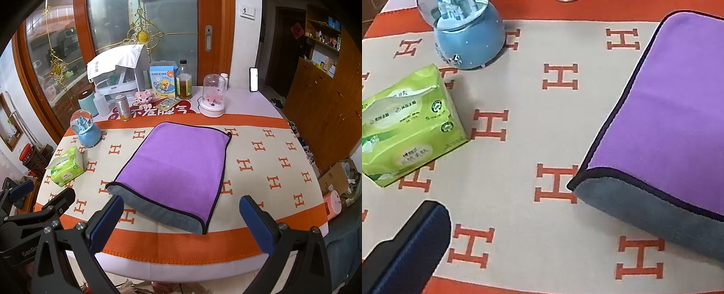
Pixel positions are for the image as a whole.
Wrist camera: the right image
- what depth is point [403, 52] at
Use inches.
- It's about 20.9 in away.
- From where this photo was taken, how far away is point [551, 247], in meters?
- The depth is 0.340 m.
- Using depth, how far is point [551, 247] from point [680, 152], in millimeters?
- Best guess: 170 mm.
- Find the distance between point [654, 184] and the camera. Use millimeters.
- About 346 mm from the camera.
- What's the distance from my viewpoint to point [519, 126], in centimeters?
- Roughly 41.8 cm.
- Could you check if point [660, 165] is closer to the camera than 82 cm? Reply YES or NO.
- YES
